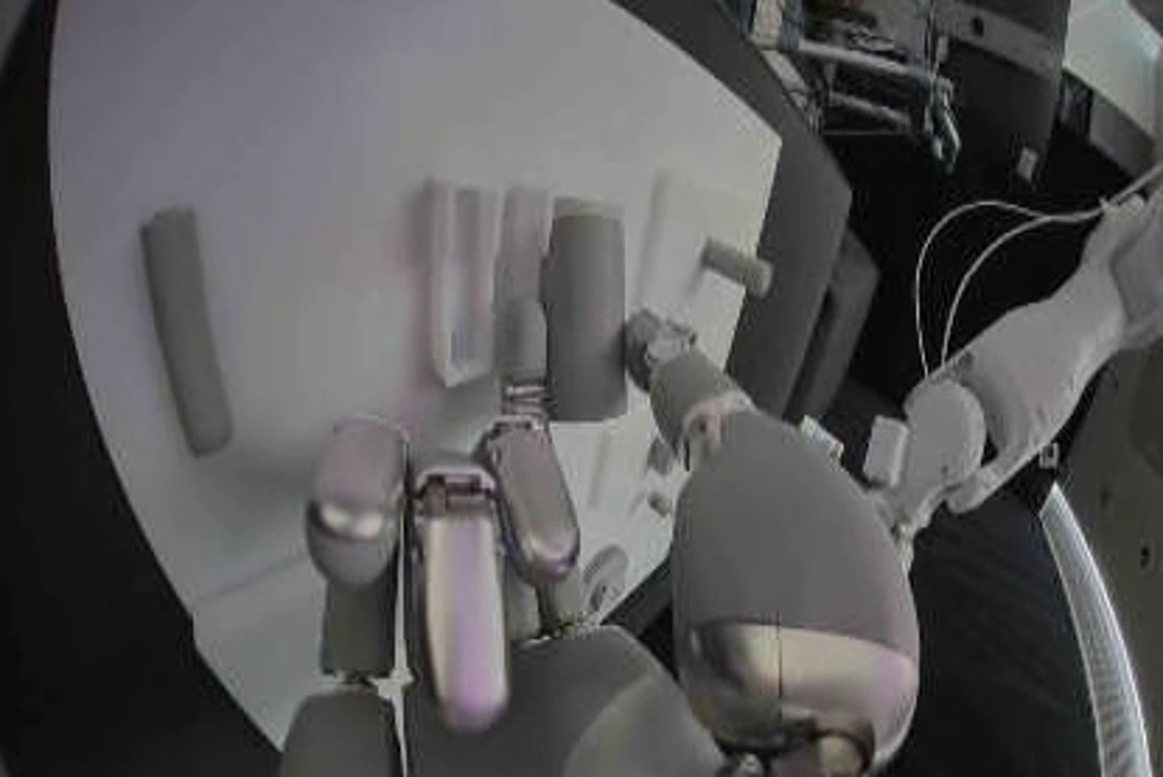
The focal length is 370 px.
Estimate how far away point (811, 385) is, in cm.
90.4
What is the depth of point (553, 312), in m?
0.129
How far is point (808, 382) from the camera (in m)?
0.907
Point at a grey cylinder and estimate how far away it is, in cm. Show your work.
Pixel: (587, 262)
Edge pixels: (548, 311), (623, 310)
Span in the image = √((623 - 548)² + (311 - 310)²) = 75 px
Physical span ≈ 2.6 cm
Depth = focal length · physical span / span in the image = 370 · 2.6 / 75 = 12.8 cm
